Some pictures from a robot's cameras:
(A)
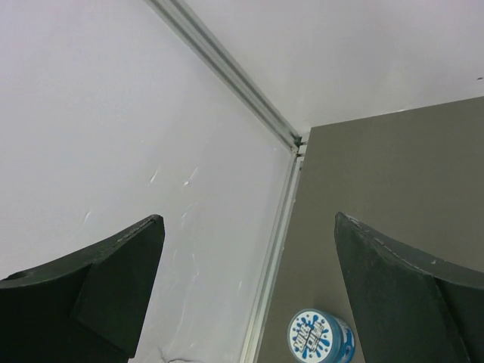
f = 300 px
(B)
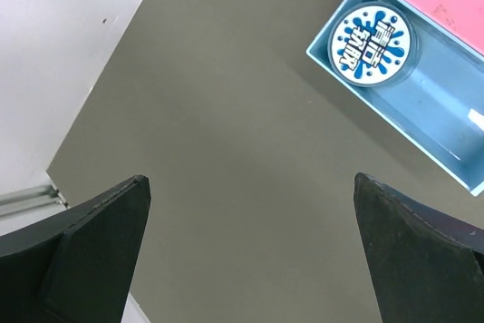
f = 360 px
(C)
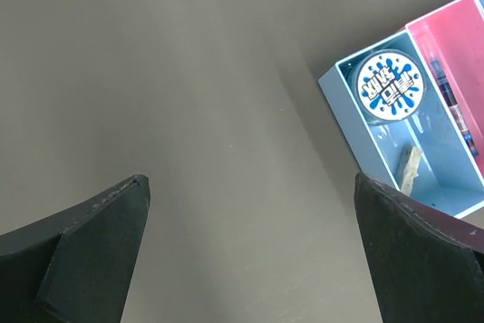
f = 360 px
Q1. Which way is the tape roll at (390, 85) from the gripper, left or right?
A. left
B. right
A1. B.

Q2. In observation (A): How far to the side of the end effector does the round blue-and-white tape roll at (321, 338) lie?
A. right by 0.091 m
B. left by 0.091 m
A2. A.

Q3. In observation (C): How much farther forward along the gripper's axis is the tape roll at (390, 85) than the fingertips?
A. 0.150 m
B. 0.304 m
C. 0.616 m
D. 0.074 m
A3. A.

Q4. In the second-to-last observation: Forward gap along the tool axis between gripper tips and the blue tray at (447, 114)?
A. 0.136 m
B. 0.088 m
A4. A.

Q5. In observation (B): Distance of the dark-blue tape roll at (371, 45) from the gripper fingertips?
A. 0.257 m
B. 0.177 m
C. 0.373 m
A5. B.

